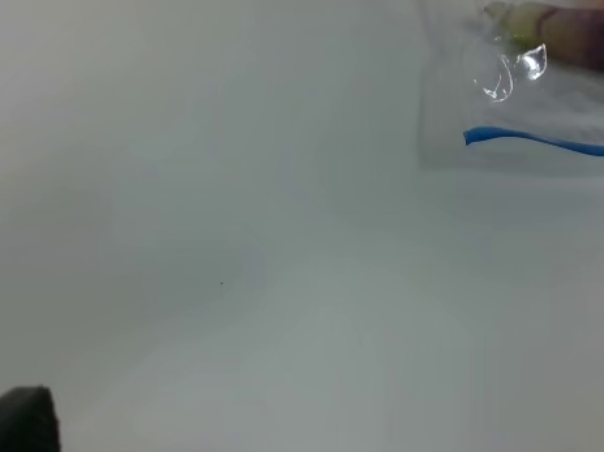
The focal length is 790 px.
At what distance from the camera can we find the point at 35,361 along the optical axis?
422 millimetres

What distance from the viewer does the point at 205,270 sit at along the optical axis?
45.8 centimetres

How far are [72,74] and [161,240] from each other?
142mm

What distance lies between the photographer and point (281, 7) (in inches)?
22.76

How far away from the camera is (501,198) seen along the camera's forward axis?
50.5 centimetres

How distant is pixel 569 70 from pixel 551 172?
0.08 m

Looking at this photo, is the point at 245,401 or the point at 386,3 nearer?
the point at 245,401

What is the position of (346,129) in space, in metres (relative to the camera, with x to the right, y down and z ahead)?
(0.029, -0.063, 0.520)

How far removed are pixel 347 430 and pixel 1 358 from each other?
0.604 feet

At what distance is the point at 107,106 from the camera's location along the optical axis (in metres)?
0.52

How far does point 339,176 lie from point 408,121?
0.07 m

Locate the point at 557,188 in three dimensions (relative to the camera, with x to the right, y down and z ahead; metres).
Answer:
(0.167, -0.025, 0.513)

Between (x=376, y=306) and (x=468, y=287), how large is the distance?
5.8cm

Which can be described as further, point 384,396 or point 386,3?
point 386,3

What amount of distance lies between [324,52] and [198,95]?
0.10 m

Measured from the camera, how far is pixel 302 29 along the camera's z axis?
1.862 feet

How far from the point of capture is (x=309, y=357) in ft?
1.42

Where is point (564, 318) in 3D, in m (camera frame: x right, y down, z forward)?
(0.153, 0.054, 0.455)

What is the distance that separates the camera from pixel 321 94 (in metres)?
0.54

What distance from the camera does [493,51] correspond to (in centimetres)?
55.9
